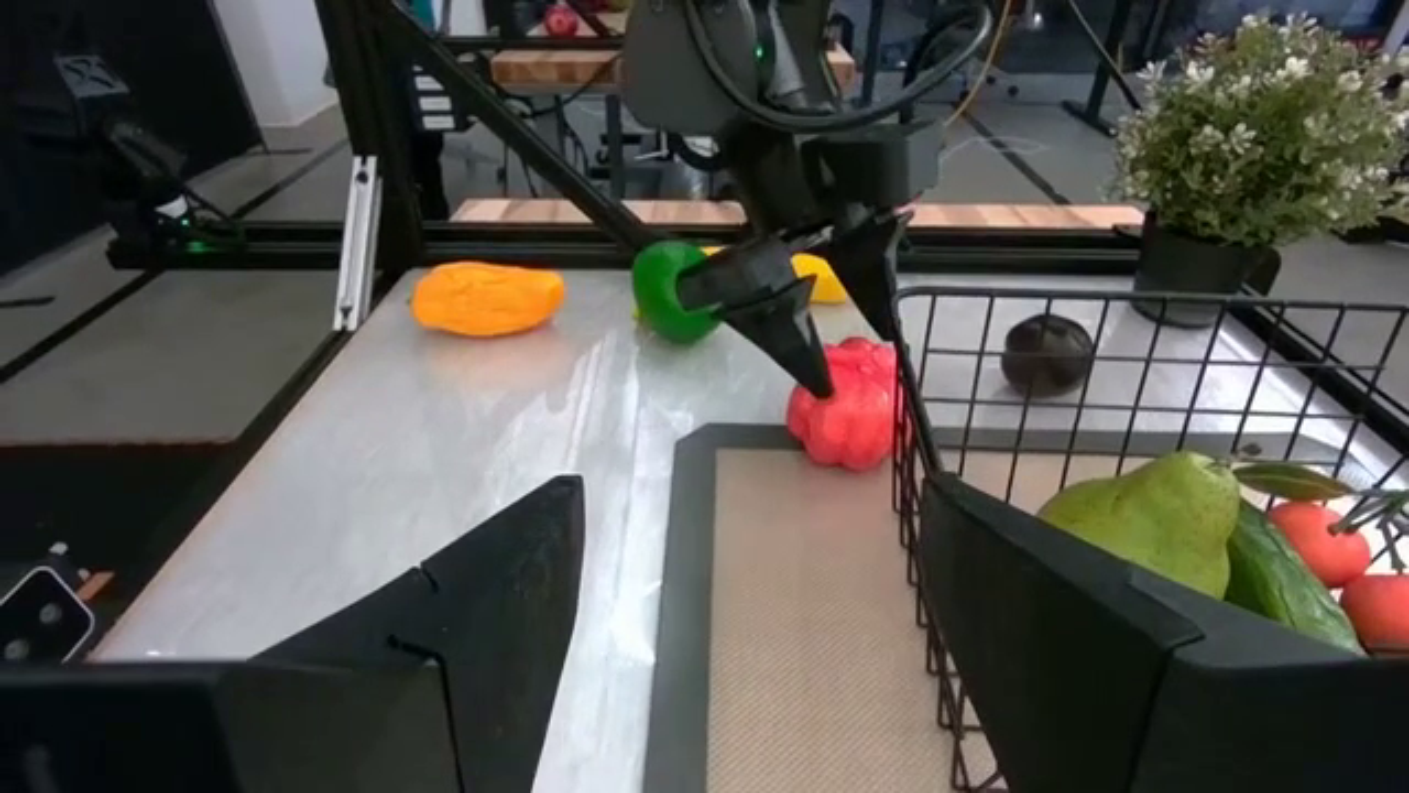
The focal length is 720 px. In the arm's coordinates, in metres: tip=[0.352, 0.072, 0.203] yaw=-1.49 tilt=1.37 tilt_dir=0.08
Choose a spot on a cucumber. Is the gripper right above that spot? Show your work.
Cucumber: pixel (1273, 587)
Going straight down, the gripper lands: below the image
Offset right in the image ~ 0.239 m
Offset up in the image ~ 0.134 m
Image right, in the arm's axes = (cos(yaw), sin(yaw)) = (cos(-1.49), sin(-1.49)) = (0.081, -0.997)
Image up, in the arm's axes = (-sin(yaw), cos(yaw)) = (0.997, 0.081)
Move = offset right * image right + offset up * image up = 0.239 * (0.081, -0.997) + 0.134 * (0.997, 0.081) = (0.153, -0.227) m
Target = tip + move = (0.352, 0.072) + (0.153, -0.227) = (0.505, -0.155) m
Length of the move = sqrt(0.153**2 + (-0.227)**2) = 0.274 m
Lined up (within 0.02 m)? 0.274 >= 0.02, so no
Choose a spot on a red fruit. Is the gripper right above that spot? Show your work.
Red fruit: pixel (1333, 551)
Going straight down, the gripper lands: below the image
Offset right in the image ~ 0.292 m
Offset up in the image ~ 0.165 m
Image right, in the arm's axes = (cos(yaw), sin(yaw)) = (cos(-1.49), sin(-1.49)) = (0.081, -0.997)
Image up, in the arm's axes = (-sin(yaw), cos(yaw)) = (0.997, 0.081)
Move = offset right * image right + offset up * image up = 0.292 * (0.081, -0.997) + 0.165 * (0.997, 0.081) = (0.188, -0.278) m
Target = tip + move = (0.352, 0.072) + (0.188, -0.278) = (0.540, -0.206) m
Length of the move = sqrt(0.188**2 + (-0.278)**2) = 0.336 m
Lined up (within 0.02 m)? 0.336 >= 0.02, so no
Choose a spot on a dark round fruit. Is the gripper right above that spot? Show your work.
Dark round fruit: pixel (1064, 344)
Going straight down, the gripper lands: below the image
Offset right in the image ~ 0.224 m
Offset up in the image ~ 0.327 m
Image right, in the arm's axes = (cos(yaw), sin(yaw)) = (cos(-1.49), sin(-1.49)) = (0.081, -0.997)
Image up, in the arm's axes = (-sin(yaw), cos(yaw)) = (0.997, 0.081)
Move = offset right * image right + offset up * image up = 0.224 * (0.081, -0.997) + 0.327 * (0.997, 0.081) = (0.344, -0.197) m
Target = tip + move = (0.352, 0.072) + (0.344, -0.197) = (0.696, -0.125) m
Length of the move = sqrt(0.344**2 + (-0.197)**2) = 0.396 m
Lined up (within 0.02 m)? 0.396 >= 0.02, so no
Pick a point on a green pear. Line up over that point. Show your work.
Green pear: pixel (1156, 514)
Going straight down, the gripper lands: below the image
Offset right in the image ~ 0.178 m
Offset up in the image ~ 0.141 m
Image right, in the arm's axes = (cos(yaw), sin(yaw)) = (cos(-1.49), sin(-1.49)) = (0.081, -0.997)
Image up, in the arm's axes = (-sin(yaw), cos(yaw)) = (0.997, 0.081)
Move = offset right * image right + offset up * image up = 0.178 * (0.081, -0.997) + 0.141 * (0.997, 0.081) = (0.155, -0.166) m
Target = tip + move = (0.352, 0.072) + (0.155, -0.166) = (0.507, -0.094) m
Length of the move = sqrt(0.155**2 + (-0.166)**2) = 0.227 m
Lined up before the move (within 0.02 m)? 0.227 >= 0.02, so no
